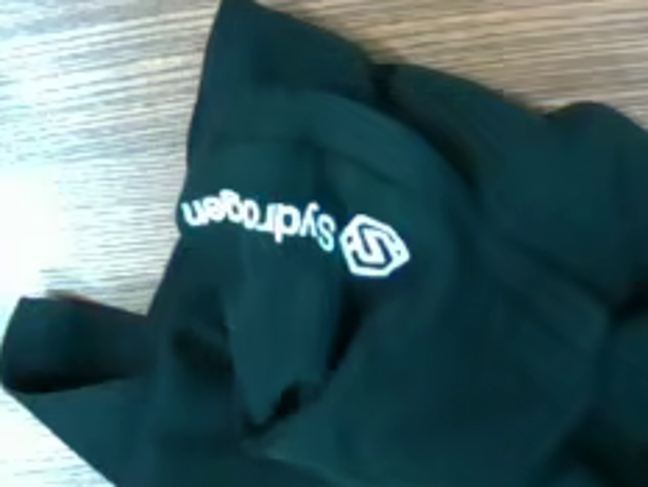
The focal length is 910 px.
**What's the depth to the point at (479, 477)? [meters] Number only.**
0.273

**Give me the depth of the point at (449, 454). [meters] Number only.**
0.270

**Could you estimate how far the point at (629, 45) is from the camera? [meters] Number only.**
0.290

